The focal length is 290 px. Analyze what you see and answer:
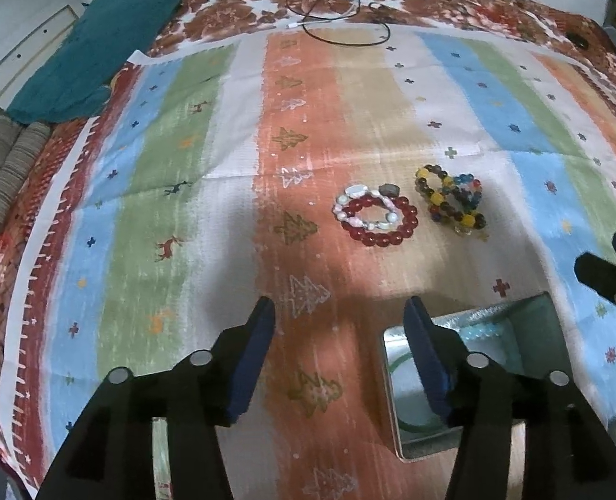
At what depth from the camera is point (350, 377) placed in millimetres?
216

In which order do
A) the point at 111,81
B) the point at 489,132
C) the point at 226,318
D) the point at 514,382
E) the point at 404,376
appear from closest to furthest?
the point at 514,382 < the point at 404,376 < the point at 226,318 < the point at 489,132 < the point at 111,81

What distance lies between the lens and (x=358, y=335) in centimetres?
23.2

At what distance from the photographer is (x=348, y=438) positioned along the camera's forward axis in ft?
0.631

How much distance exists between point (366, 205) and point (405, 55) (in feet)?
1.158

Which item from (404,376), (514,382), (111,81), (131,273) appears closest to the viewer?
(514,382)

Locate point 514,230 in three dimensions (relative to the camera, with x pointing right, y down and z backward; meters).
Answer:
(0.223, -0.018, -0.261)

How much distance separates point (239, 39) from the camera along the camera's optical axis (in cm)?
49.5

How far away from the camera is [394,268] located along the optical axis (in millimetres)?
259

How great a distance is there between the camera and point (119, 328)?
24.8cm

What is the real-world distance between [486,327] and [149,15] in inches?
37.01

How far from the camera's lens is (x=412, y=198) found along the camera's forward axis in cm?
29.2

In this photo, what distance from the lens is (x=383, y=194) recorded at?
0.967 ft

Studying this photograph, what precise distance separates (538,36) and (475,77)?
517 millimetres

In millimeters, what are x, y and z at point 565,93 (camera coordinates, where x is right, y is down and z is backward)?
(551, -334, -381)

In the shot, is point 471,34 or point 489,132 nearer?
point 489,132

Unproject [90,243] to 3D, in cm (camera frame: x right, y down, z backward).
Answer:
(-28.1, -0.3, -30.2)

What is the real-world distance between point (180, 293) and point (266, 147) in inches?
7.65

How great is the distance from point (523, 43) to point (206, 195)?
2.809ft

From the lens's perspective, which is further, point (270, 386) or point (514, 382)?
point (270, 386)

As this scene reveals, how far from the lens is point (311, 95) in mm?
379

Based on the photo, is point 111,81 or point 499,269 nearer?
point 499,269

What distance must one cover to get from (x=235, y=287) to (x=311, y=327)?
7.7 centimetres
